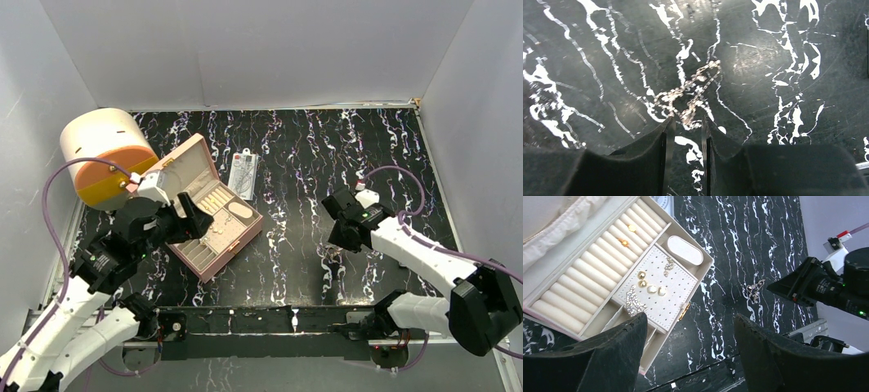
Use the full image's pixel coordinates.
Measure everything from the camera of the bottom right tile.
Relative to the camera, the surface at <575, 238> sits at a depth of 22cm.
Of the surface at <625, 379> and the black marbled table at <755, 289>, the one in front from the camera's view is the surface at <625, 379>.
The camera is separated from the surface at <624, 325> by 11cm.
